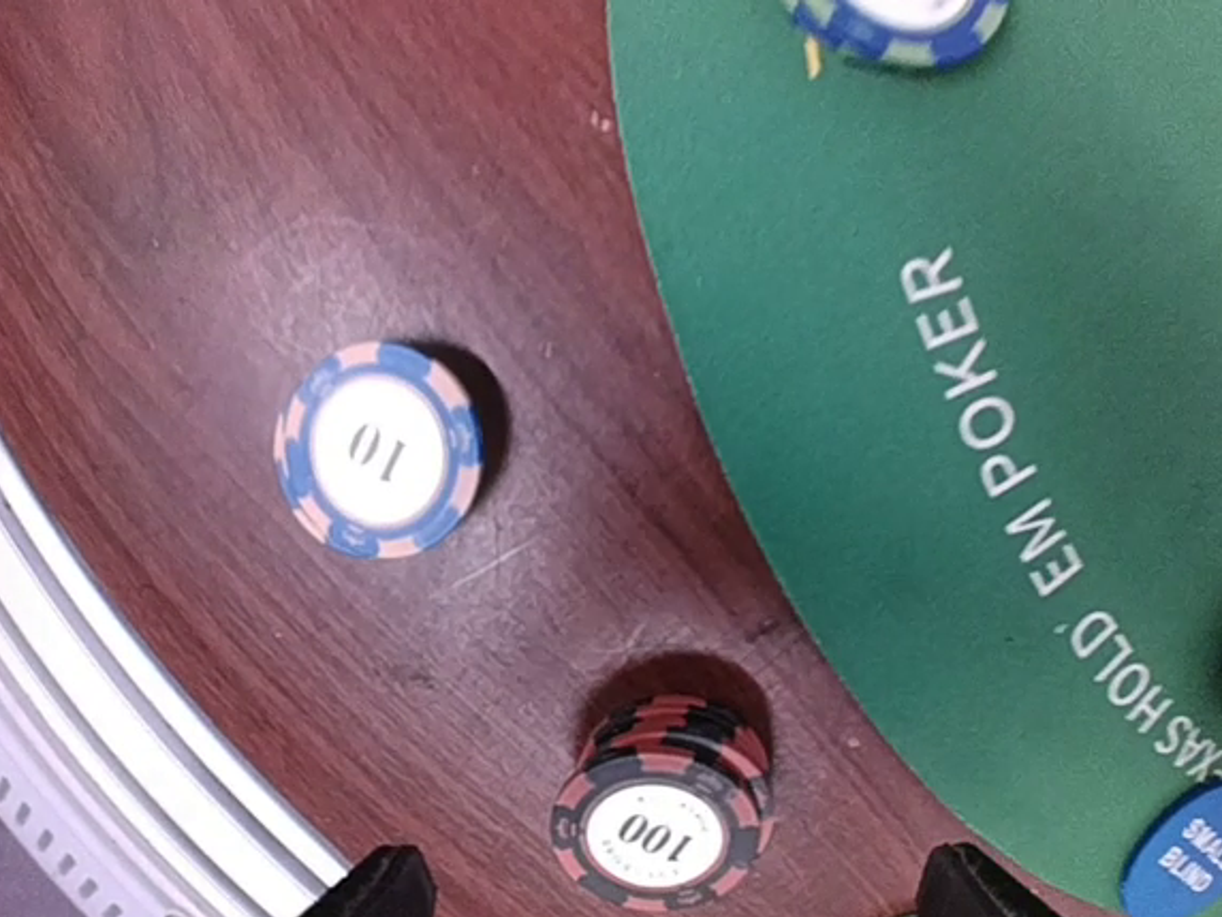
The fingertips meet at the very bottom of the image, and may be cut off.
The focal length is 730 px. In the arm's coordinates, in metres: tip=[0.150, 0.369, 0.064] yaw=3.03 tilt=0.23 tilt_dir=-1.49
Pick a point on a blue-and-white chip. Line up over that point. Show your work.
Blue-and-white chip: pixel (377, 437)
Spot straight below the gripper: (683, 779)
Error right in the picture ≈ -0.053 m
Error up in the picture ≈ 0.062 m
Picture right, in the arm's axes = (cos(yaw), sin(yaw)) = (cos(3.03), sin(3.03)) = (-0.994, 0.111)
Picture up, in the arm's axes = (-sin(yaw), cos(yaw)) = (-0.111, -0.994)
Move = error right × picture right + error up × picture up = -0.053 × (-0.994, 0.111) + 0.062 × (-0.111, -0.994) = (0.046, -0.068) m
Goal = tip + move = (0.150, 0.369) + (0.046, -0.068) = (0.196, 0.301) m
Length of the move = √(0.046² + (-0.068)²) = 0.082 m
Lined up already (within 0.02 m)? 0.082 ≥ 0.02, so no
